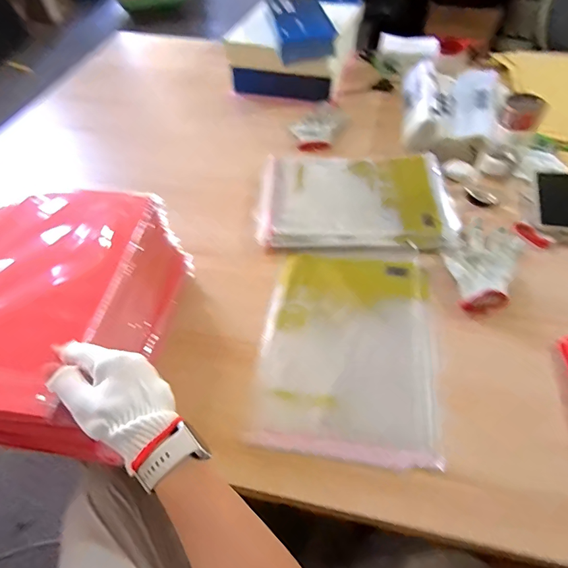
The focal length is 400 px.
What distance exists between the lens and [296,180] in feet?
2.53

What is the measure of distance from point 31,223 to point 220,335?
28.5 cm

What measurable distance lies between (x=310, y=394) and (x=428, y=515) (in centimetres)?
19.3

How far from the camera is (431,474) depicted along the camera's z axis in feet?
1.54

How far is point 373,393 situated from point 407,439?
69 mm

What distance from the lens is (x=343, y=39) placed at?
105.3 cm

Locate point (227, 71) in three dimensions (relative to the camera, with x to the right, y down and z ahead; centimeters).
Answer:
(-14.3, -53.2, 100.8)

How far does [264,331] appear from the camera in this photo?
1.962 feet

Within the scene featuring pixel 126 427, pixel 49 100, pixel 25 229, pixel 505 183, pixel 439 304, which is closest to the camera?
pixel 126 427

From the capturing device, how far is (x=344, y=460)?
501 mm

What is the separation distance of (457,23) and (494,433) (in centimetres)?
244.2

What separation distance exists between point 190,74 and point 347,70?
0.41m

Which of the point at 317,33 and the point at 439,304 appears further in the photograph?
the point at 317,33

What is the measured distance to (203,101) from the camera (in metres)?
0.98

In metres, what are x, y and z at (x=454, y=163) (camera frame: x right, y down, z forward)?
(0.338, -0.238, 0.796)

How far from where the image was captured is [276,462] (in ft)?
1.68

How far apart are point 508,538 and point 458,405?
13.9cm

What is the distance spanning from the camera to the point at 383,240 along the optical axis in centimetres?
68.9

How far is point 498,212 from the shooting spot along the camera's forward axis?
0.75 metres

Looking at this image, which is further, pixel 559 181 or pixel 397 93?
pixel 397 93

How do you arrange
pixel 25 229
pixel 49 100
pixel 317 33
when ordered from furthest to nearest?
pixel 49 100
pixel 317 33
pixel 25 229

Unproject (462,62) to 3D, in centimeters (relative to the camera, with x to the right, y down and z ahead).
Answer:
(47.2, -58.3, 106.1)
